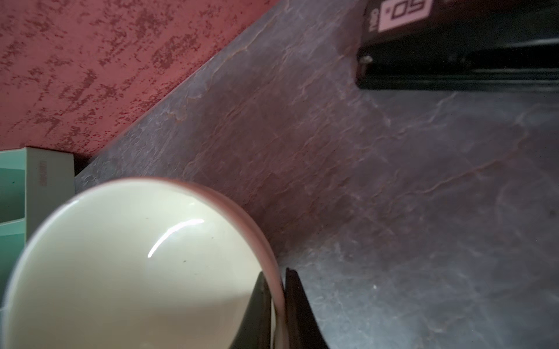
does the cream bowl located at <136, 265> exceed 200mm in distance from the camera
Nope
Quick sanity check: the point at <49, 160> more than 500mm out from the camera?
Nope
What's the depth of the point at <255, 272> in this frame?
110mm
